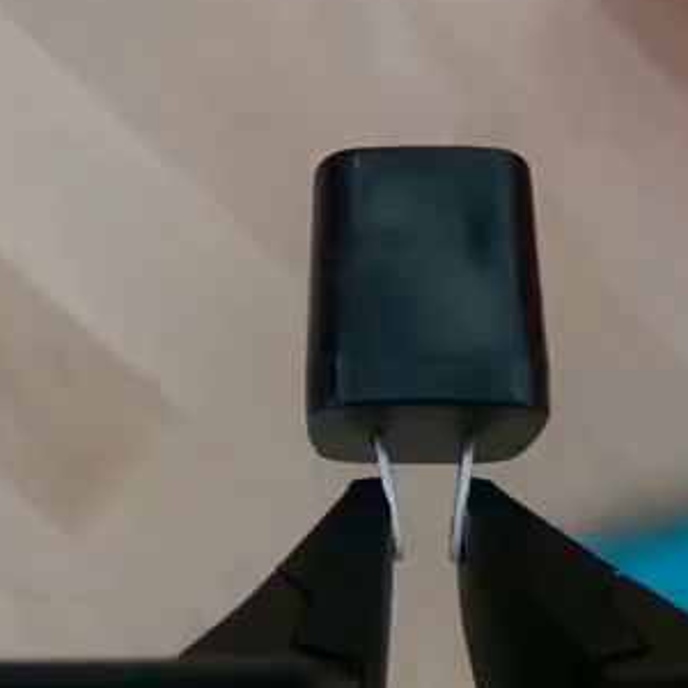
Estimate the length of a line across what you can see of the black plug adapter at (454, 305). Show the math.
True span ≈ 2.8 cm
Edges: (310, 305), (540, 305)
Apparent span = 540 - 310 = 230 px
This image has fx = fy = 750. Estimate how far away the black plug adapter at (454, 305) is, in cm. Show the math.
Depth = focal length * true span / apparent span = 750 * 2.8 / 230 = 9.1 cm
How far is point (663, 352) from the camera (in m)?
0.179
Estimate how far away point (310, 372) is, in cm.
9.1
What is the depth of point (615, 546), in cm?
18.7
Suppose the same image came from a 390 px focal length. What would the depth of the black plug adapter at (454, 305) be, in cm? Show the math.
Depth = focal length * true span / apparent span = 390 * 2.8 / 230 = 4.7 cm
